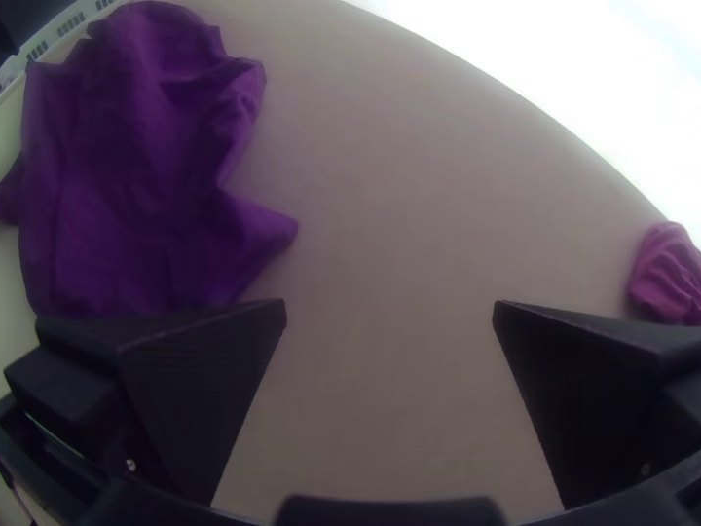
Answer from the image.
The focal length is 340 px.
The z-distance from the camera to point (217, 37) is 31.8 cm.
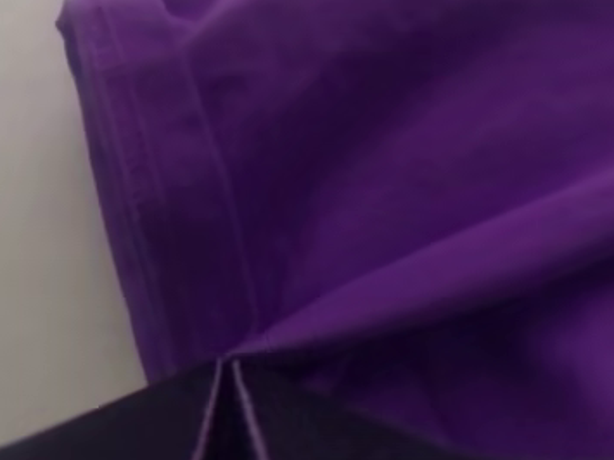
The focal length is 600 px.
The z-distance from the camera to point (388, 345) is 12.3 cm.
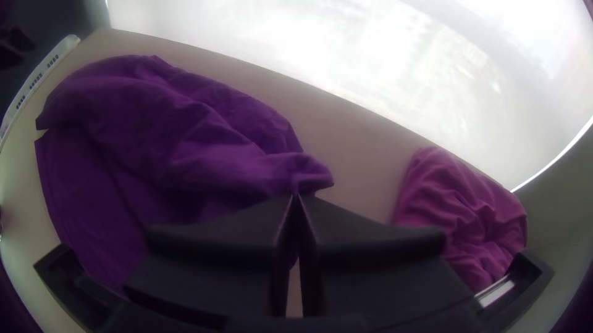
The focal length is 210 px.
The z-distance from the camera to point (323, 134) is 26.5 cm.
